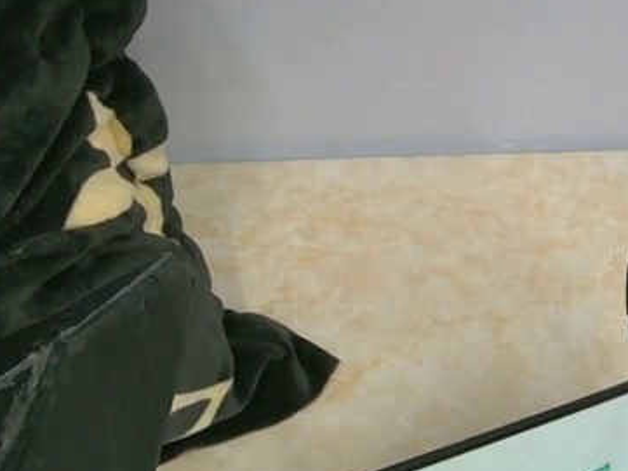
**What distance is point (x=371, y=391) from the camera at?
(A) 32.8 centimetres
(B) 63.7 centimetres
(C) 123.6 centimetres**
B

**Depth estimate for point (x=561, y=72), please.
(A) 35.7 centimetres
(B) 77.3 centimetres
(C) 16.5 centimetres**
B

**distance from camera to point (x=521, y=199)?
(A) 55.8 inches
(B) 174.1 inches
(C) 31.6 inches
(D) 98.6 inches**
C

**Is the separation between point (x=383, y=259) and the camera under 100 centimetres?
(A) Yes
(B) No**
A

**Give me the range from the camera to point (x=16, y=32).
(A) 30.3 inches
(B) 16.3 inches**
B

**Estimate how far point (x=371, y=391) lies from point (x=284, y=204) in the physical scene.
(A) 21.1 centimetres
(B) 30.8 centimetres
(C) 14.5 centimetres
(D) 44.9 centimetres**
A

